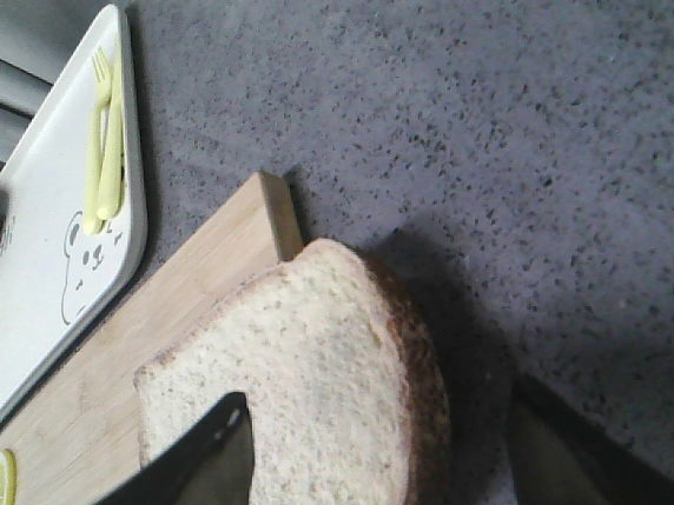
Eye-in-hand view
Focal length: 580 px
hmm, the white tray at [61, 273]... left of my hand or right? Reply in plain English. Left, I think.
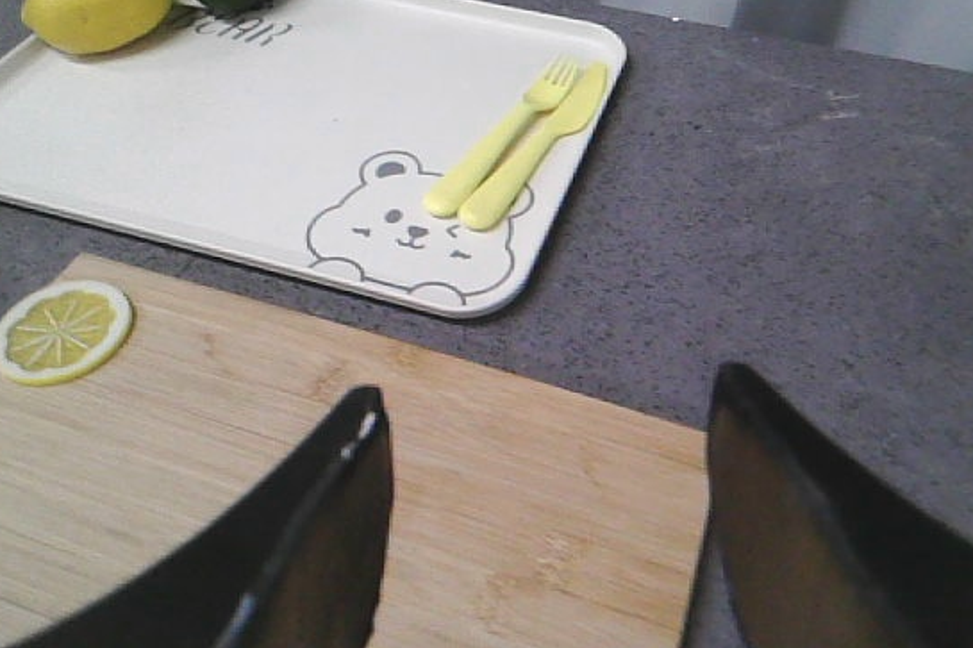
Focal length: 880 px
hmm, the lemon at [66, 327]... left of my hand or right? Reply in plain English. Left, I think.
